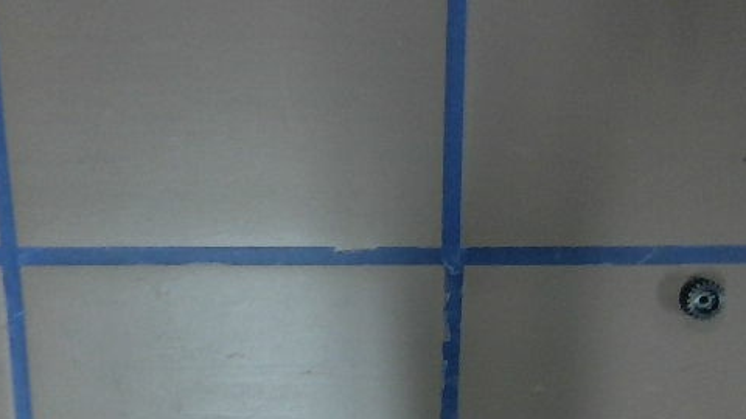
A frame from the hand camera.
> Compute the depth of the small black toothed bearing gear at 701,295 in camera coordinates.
384 mm
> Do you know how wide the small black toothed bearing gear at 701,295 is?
23 mm
